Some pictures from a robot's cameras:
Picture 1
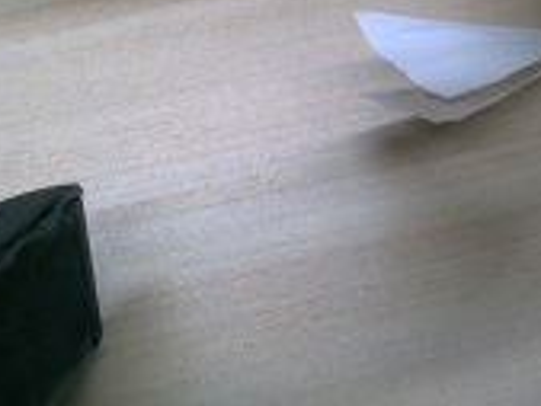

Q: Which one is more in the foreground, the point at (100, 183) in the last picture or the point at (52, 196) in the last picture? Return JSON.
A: {"answer": "point at (52, 196) in the last picture"}
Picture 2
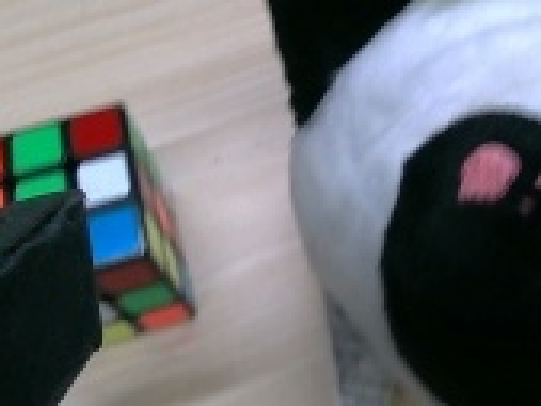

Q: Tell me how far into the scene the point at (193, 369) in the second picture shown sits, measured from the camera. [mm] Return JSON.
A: {"answer_mm": 244}
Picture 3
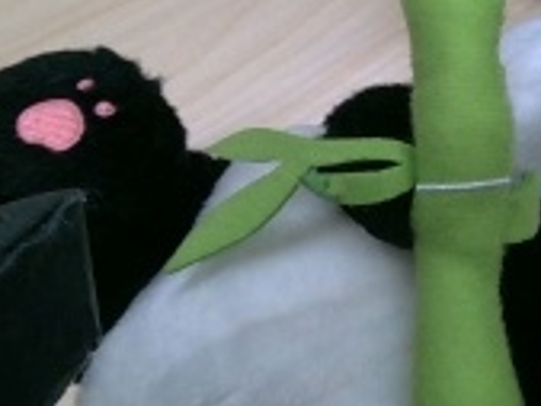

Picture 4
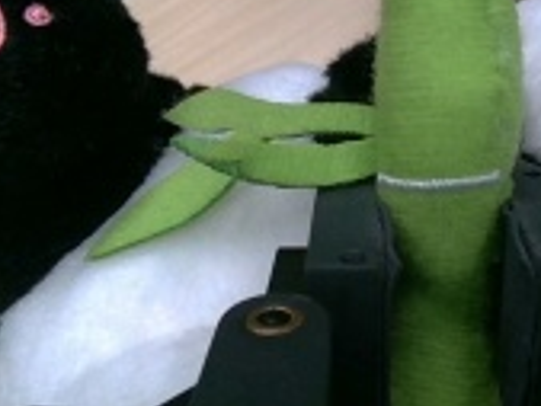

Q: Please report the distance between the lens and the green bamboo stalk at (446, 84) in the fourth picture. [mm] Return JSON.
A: {"answer_mm": 81}
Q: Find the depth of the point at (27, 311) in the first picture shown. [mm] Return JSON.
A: {"answer_mm": 75}
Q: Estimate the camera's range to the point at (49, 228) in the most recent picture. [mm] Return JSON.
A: {"answer_mm": 106}
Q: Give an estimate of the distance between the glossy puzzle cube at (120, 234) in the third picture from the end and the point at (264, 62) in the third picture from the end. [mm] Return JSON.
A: {"answer_mm": 125}
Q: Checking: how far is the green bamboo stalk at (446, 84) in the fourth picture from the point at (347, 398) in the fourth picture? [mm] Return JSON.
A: {"answer_mm": 38}
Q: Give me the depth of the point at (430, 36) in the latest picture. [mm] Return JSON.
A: {"answer_mm": 82}
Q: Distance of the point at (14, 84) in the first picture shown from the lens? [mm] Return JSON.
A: {"answer_mm": 122}
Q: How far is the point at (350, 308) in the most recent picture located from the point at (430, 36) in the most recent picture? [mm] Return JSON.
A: {"answer_mm": 34}
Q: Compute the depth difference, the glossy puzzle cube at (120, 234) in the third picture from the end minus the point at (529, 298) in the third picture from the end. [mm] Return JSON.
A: {"answer_mm": 89}
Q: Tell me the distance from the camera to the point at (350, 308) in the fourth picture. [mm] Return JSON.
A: {"answer_mm": 75}
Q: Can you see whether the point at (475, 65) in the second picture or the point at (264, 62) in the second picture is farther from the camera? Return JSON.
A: {"answer": "point at (264, 62) in the second picture"}
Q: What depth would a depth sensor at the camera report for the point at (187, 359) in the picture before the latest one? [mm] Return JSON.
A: {"answer_mm": 136}
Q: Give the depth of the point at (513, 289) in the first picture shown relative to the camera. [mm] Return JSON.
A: {"answer_mm": 96}
